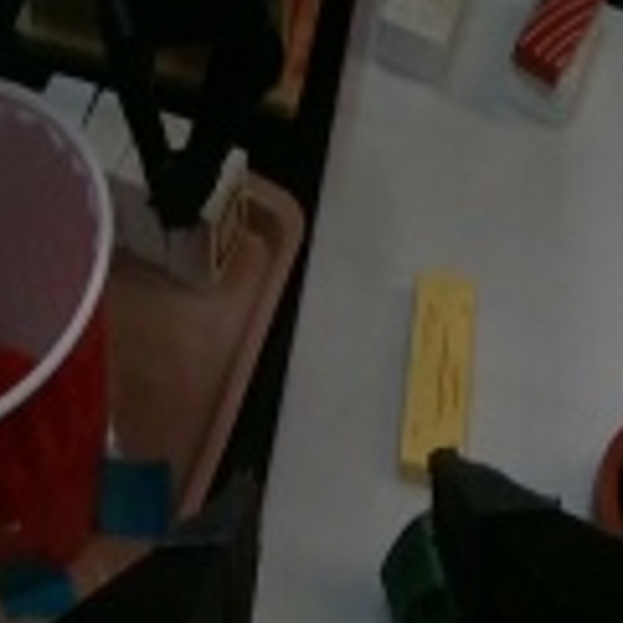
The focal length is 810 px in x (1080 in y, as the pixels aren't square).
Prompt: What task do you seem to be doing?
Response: Possibly picking up or sorting small objects

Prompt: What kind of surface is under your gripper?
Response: A plain, light grey tabletop

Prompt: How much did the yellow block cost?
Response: Can't tell from the photo

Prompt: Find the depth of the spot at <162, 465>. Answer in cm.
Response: 23.1

